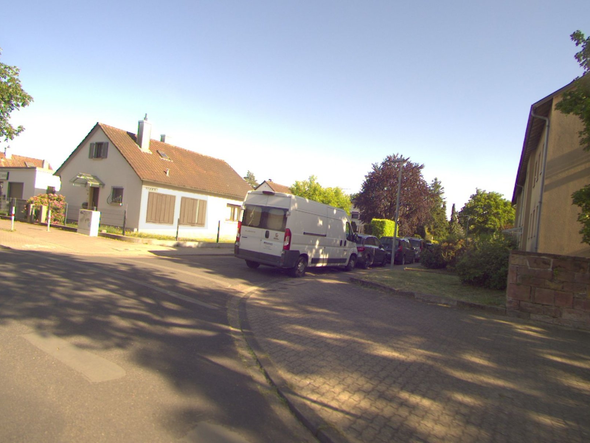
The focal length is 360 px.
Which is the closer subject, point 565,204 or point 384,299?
point 384,299

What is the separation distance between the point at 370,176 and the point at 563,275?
144ft

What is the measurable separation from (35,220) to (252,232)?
18.1m

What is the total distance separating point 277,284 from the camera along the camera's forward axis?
31.4 ft

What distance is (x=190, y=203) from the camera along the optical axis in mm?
23518

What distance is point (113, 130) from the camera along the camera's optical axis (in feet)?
76.8

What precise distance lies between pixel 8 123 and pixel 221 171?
47.2ft

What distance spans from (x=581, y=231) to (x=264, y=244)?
9.97 meters

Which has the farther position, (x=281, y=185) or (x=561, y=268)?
(x=281, y=185)

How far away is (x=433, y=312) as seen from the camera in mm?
7556

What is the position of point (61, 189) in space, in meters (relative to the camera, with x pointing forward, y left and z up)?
(25.27, 15.44, 1.99)

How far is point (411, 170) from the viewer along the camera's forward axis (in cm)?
4892

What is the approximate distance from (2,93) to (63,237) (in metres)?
5.66

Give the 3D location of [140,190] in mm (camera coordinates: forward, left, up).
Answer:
(20596, 8423, 1605)

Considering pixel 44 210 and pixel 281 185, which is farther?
pixel 281 185

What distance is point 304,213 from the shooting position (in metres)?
11.2

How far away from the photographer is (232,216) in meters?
26.9

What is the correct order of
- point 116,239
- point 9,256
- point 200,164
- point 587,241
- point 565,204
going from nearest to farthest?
point 9,256 → point 587,241 → point 565,204 → point 116,239 → point 200,164

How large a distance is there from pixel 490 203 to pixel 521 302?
170ft

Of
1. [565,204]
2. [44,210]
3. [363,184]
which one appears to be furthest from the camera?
[363,184]

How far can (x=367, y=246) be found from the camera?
16799 millimetres

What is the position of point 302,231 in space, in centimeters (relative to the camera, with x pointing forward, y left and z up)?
(1116, -24, -29)

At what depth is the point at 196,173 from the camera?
2534cm
